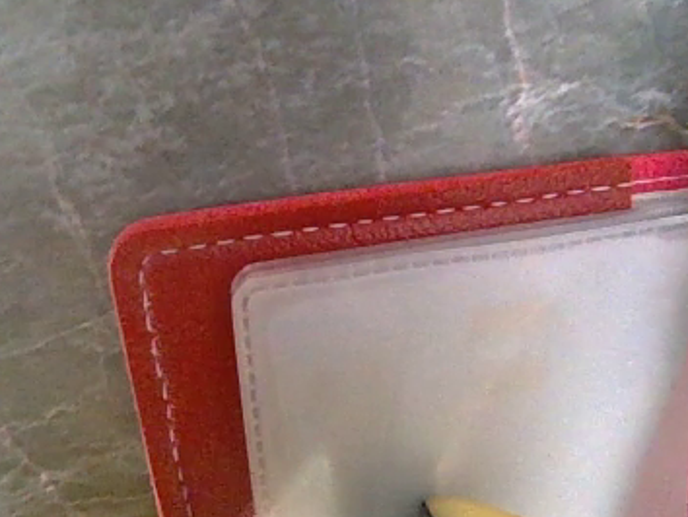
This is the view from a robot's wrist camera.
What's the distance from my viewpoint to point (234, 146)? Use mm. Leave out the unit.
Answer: 80
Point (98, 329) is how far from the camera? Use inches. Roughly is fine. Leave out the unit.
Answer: 3
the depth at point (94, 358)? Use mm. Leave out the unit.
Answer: 86
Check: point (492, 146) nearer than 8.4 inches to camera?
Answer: Yes.
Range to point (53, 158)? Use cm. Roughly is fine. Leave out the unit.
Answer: 8
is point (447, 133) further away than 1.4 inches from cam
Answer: Yes.
